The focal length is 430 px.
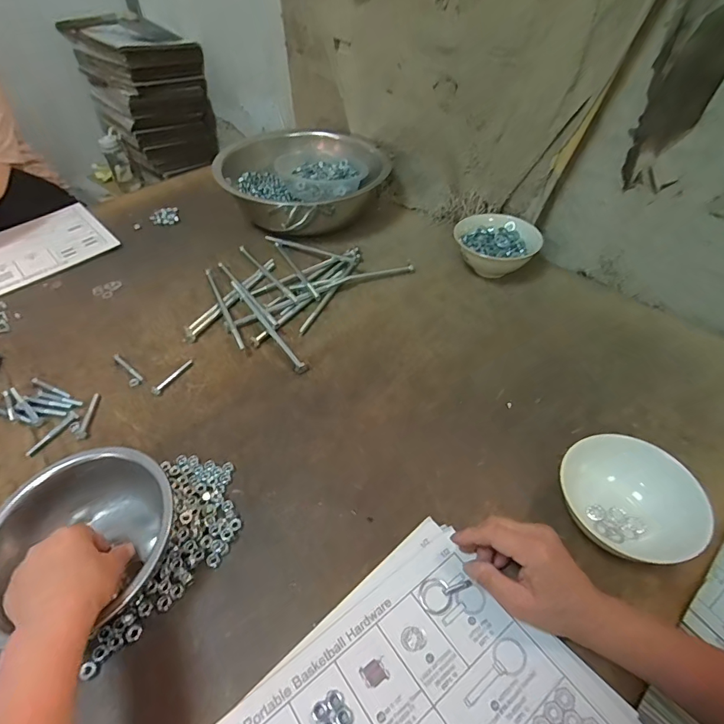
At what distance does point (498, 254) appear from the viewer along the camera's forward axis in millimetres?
750

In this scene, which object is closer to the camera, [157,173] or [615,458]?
[615,458]

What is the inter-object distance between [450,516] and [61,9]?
6.593 ft

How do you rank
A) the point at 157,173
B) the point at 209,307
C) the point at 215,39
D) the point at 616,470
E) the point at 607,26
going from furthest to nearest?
the point at 157,173
the point at 215,39
the point at 209,307
the point at 607,26
the point at 616,470

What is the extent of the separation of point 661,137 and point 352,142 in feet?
1.884

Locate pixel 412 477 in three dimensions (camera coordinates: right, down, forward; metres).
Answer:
(0.060, 0.137, 0.515)

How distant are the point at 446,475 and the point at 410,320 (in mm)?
277

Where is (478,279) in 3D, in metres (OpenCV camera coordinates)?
(0.207, -0.147, 0.775)

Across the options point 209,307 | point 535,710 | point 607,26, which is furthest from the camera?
point 209,307

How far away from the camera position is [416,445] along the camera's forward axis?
542 mm

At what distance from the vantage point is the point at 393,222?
0.896m

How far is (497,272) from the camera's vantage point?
75.3 cm

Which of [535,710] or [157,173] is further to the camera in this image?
[157,173]

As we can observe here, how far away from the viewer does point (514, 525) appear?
1.321 feet

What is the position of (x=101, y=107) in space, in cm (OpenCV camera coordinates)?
(-98.4, -95.9, 163.6)

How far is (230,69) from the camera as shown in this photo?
4.349ft

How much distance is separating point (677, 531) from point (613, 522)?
5.6 cm

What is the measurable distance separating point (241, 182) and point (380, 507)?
2.579ft

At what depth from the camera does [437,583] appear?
41.9 centimetres

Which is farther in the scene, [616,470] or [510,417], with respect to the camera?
[510,417]

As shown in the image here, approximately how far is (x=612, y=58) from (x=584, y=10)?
0.240 feet

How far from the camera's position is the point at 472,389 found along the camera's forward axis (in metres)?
0.600

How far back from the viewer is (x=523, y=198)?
0.765 meters
